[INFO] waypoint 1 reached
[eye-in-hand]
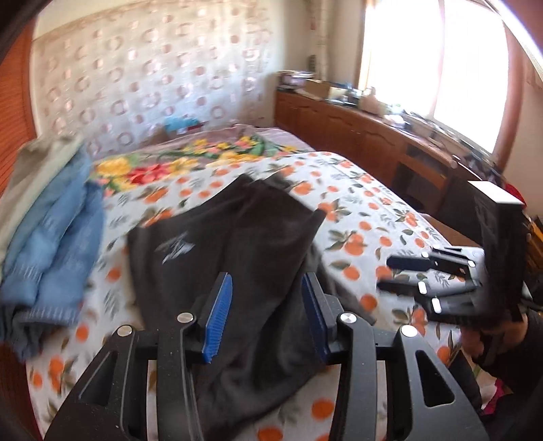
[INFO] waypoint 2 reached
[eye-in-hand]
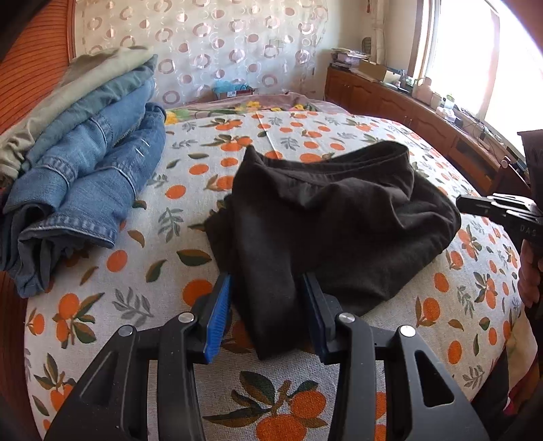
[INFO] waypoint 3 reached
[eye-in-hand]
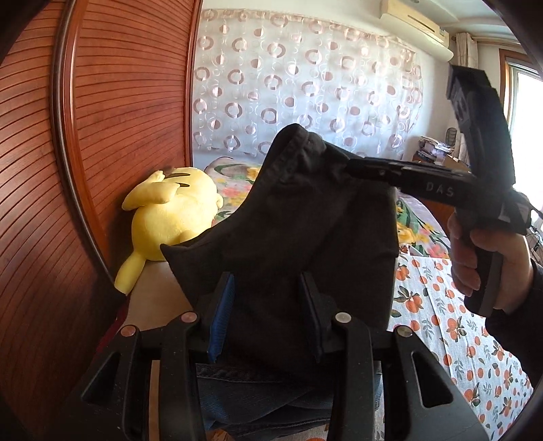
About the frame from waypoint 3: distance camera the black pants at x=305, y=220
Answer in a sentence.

The black pants at x=305, y=220 sits 154 millimeters from the camera.

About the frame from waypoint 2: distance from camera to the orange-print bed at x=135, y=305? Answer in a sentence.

The orange-print bed at x=135, y=305 lies at roughly 116 millimeters from the camera.

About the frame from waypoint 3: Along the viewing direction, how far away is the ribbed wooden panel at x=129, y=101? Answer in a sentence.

The distance between the lens and the ribbed wooden panel at x=129, y=101 is 435 millimeters.

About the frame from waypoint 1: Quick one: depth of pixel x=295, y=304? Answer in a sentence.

Relative to the camera, pixel x=295, y=304 sits at a depth of 189 millimeters.

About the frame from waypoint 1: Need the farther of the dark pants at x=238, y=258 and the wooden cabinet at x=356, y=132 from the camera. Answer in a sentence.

Of the pair the dark pants at x=238, y=258 and the wooden cabinet at x=356, y=132, the one farther out is the wooden cabinet.

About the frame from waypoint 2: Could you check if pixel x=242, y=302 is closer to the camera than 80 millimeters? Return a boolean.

false

